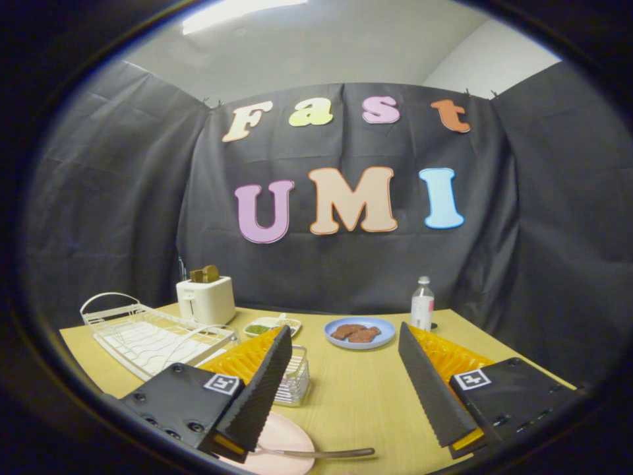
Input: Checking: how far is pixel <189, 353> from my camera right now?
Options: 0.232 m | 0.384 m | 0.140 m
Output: 0.384 m
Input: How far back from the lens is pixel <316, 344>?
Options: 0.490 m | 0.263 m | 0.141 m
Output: 0.490 m
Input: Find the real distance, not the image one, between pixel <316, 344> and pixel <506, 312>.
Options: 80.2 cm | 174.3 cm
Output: 80.2 cm
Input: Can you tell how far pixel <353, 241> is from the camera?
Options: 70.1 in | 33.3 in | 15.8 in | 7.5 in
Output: 33.3 in
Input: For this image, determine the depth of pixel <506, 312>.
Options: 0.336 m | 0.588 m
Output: 0.588 m
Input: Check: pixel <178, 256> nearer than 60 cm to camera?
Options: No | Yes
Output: No
